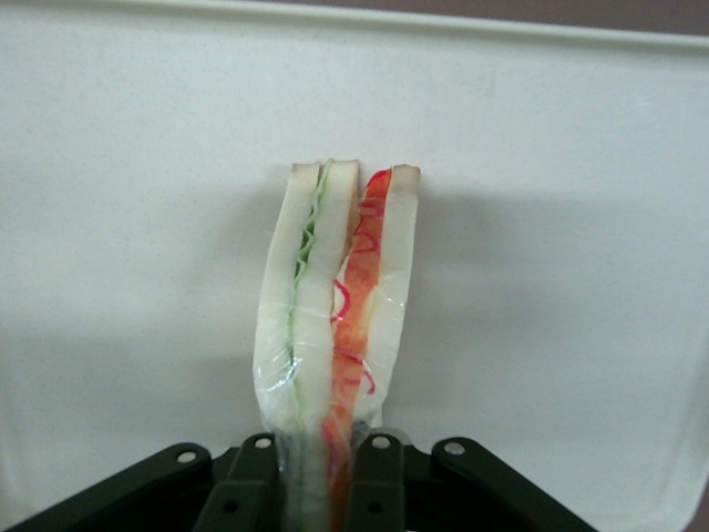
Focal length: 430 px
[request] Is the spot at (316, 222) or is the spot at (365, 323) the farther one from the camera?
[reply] Of the spot at (316, 222) and the spot at (365, 323), the more distant from the viewpoint is the spot at (316, 222).
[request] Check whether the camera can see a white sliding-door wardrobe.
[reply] no
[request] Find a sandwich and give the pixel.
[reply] (331, 321)
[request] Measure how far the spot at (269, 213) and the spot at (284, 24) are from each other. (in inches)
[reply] The actual distance between the spot at (269, 213) and the spot at (284, 24) is close to 2.9 in.
